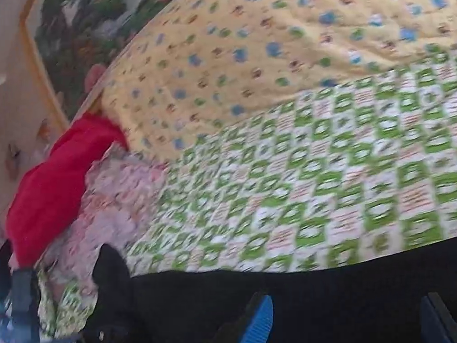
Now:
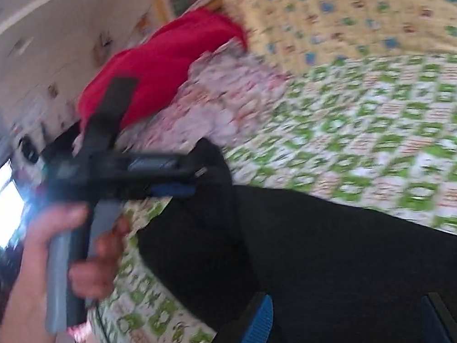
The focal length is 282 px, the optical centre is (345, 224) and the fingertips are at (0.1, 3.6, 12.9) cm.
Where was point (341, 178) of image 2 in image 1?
[205, 249]
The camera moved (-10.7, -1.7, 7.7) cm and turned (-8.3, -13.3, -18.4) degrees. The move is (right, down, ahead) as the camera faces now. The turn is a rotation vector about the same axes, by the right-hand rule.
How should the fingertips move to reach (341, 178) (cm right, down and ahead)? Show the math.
Match in image 1: (205, 249)
Lens distortion: too large to triangulate
Depth ≈ 35.2 cm
Right of the camera = (x - centre x) · depth / focal length = (341 - 345) · 35.2 / 282 = -0.5 cm
Down from the camera = (y - centre y) · depth / focal length = (178 - 224) · 35.2 / 282 = -5.7 cm
From the fingertips = (right, down, depth) - fingertips = (-0.5, -5.7, 35.2) - (0.1, 3.6, 12.9) = (-0.6, -9.3, 22.3) cm
Would the fingertips close on that exact spot? no
